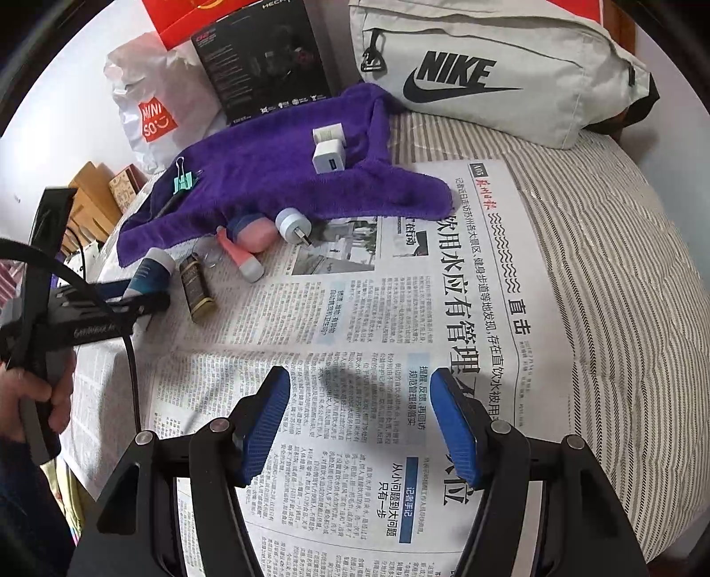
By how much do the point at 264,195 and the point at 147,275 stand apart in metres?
0.125

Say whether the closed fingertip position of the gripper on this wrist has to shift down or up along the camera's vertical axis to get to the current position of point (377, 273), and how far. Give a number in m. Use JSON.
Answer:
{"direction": "up", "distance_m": 0.056}

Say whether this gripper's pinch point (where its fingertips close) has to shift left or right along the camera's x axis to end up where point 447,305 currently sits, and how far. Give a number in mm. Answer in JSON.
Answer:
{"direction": "right", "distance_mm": 49}

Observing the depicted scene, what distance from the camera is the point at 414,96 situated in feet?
0.872

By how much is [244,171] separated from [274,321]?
0.227m

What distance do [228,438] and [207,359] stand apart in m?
0.116

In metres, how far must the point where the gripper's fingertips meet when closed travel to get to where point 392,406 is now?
0.022

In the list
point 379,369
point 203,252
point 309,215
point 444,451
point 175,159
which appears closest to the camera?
point 444,451

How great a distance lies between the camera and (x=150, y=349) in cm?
18.1

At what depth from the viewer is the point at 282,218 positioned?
0.195 metres

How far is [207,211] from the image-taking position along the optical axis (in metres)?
0.211

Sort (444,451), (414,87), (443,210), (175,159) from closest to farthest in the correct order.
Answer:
(444,451) < (443,210) < (414,87) < (175,159)

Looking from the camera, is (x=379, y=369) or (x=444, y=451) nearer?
(x=444, y=451)

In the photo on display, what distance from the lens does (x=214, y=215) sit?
0.709 feet

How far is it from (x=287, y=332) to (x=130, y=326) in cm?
12.2

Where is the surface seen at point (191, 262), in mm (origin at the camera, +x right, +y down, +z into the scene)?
(-154, -37, 213)

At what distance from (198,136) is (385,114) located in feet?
1.244

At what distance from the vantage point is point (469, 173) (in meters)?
0.202

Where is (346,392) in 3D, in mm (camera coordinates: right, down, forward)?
(-7, 47, 138)

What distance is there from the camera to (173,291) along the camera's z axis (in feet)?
0.703

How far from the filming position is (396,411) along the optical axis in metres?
0.129

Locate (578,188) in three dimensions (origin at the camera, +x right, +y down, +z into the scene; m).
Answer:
(0.213, -0.112, 0.186)

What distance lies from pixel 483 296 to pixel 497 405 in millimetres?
64

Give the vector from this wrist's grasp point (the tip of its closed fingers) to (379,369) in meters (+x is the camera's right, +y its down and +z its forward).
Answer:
(0.009, -0.002, 0.010)

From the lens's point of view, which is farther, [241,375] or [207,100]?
[207,100]

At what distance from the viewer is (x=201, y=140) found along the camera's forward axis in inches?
13.16

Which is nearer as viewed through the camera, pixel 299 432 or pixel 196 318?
pixel 299 432
